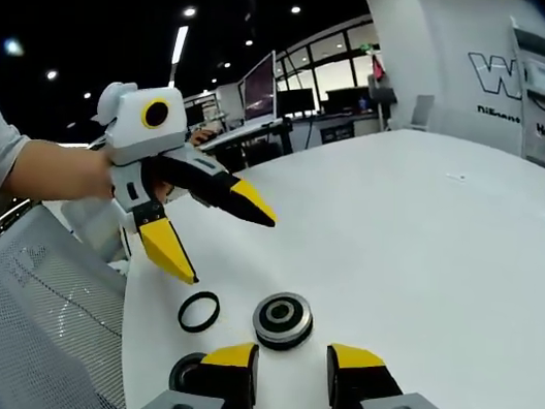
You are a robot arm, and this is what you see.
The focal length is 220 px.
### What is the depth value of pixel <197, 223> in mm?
~354 millimeters

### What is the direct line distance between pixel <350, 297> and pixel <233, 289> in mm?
~107 millimeters

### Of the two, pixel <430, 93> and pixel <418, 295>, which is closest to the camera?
Pixel <418, 295>

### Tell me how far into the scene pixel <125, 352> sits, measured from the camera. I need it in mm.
~142 millimeters

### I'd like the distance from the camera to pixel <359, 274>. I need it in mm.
~172 millimeters

